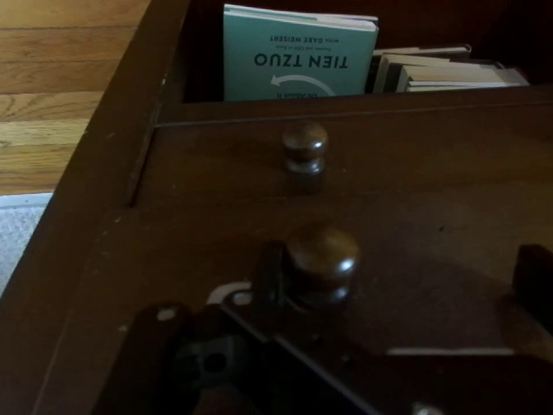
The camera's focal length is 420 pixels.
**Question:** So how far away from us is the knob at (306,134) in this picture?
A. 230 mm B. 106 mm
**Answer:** A. 230 mm

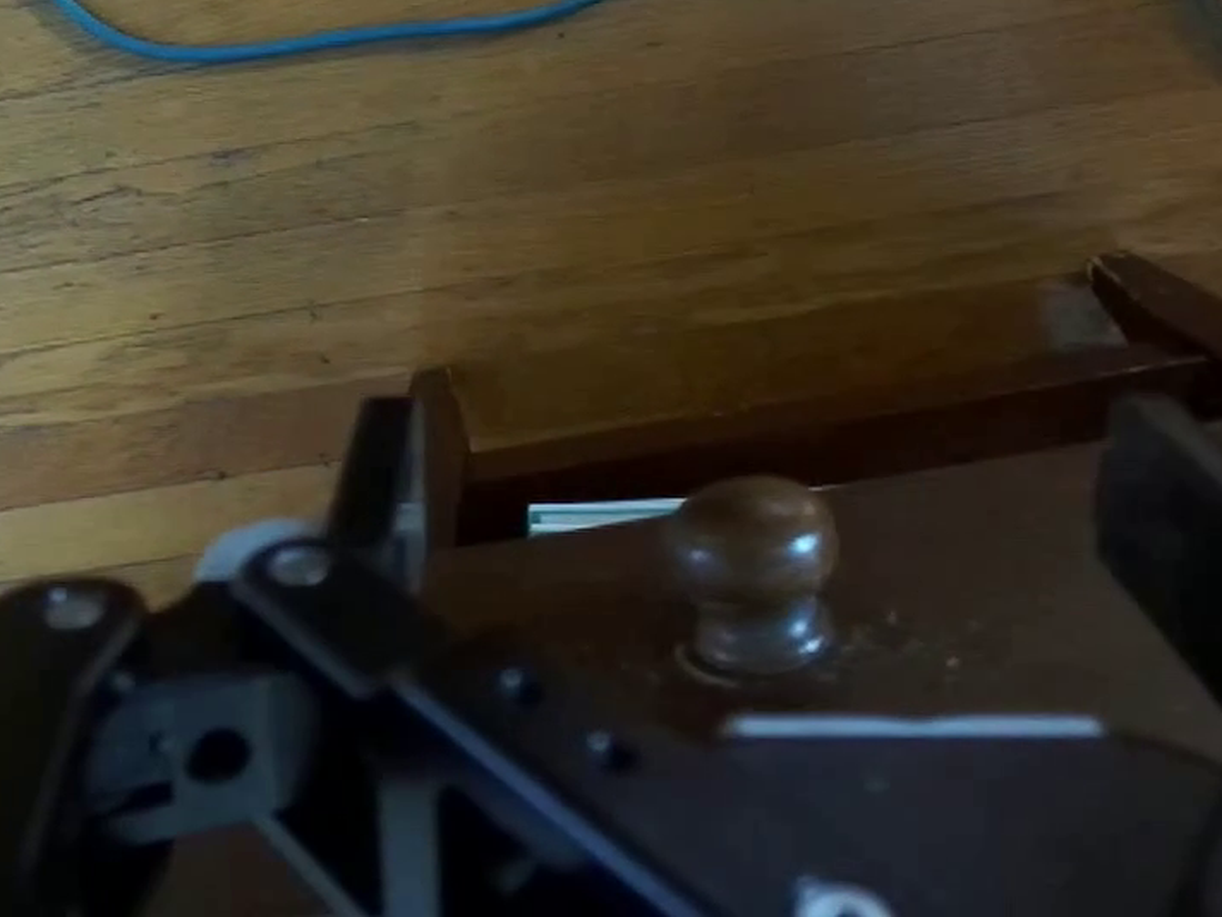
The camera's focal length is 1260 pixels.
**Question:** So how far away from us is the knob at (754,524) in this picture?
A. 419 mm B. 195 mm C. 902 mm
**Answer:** B. 195 mm

